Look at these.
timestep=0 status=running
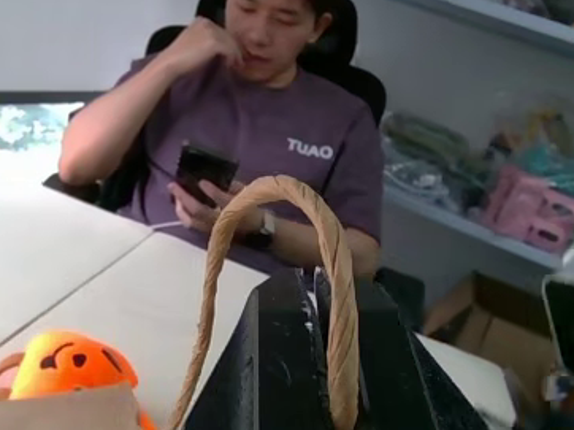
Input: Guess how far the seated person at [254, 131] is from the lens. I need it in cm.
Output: 104.0 centimetres
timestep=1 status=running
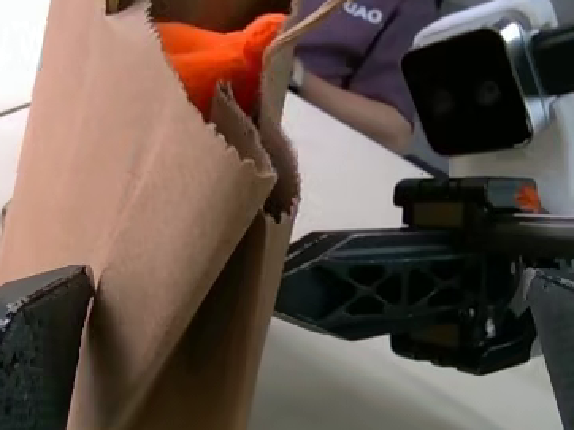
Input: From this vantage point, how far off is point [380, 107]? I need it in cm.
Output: 103.3 centimetres
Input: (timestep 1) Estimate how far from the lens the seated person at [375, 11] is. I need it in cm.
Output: 103.6 centimetres
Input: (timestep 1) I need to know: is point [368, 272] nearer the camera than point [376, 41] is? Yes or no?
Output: yes
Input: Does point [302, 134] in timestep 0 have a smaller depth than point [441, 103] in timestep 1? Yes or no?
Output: no
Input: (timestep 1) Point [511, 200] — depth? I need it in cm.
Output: 19.6 centimetres
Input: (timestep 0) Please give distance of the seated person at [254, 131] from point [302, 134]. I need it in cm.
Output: 8.0 centimetres
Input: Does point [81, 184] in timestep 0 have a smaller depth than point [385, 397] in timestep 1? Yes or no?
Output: no
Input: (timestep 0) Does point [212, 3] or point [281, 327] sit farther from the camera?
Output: point [212, 3]
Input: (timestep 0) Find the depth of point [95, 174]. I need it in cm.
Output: 103.1 centimetres
